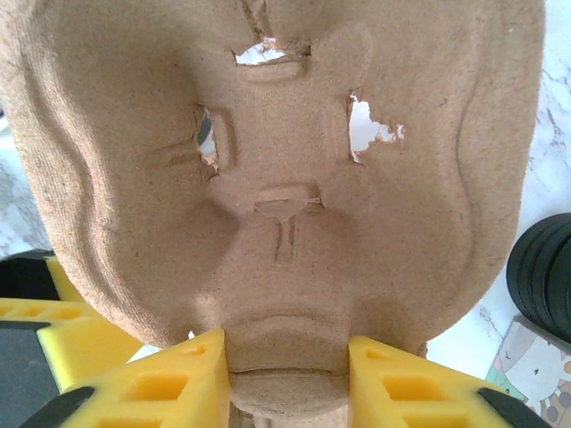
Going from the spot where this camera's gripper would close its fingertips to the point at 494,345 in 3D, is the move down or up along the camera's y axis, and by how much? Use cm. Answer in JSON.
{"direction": "down", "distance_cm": 6.2}

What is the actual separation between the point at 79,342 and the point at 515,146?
14.5 cm

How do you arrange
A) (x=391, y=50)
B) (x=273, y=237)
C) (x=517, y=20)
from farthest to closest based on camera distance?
(x=273, y=237) > (x=391, y=50) > (x=517, y=20)

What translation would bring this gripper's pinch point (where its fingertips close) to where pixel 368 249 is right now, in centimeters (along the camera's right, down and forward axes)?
(2.3, -2.7, 0.5)

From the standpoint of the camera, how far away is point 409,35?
78 mm

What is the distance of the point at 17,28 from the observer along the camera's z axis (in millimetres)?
67

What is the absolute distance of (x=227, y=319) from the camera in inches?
3.55

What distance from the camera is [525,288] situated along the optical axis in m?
0.236

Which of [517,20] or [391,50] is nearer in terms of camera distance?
[517,20]

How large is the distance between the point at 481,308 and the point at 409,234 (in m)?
0.220

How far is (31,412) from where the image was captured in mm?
121

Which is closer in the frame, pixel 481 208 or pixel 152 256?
pixel 481 208

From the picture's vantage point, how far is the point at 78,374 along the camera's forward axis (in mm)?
123

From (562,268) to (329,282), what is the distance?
0.190m

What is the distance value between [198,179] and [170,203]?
0.046 feet

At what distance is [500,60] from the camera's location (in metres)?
0.066

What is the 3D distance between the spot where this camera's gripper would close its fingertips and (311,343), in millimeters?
11

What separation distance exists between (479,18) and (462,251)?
1.85 inches

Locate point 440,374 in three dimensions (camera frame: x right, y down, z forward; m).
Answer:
(0.031, 0.031, 0.069)

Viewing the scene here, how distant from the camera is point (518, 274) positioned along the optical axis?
0.799 ft

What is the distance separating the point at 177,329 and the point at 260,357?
0.080 ft

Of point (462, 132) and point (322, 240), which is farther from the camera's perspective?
point (322, 240)

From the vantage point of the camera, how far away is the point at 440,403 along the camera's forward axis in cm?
5.9

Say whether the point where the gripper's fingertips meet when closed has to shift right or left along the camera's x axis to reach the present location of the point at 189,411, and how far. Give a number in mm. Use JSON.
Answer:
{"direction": "left", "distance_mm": 16}

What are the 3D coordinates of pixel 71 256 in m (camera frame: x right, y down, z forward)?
(-0.050, 0.009, 0.082)

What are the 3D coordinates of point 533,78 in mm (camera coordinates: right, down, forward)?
(46, -26, 65)

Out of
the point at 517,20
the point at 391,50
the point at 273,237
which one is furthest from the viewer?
the point at 273,237
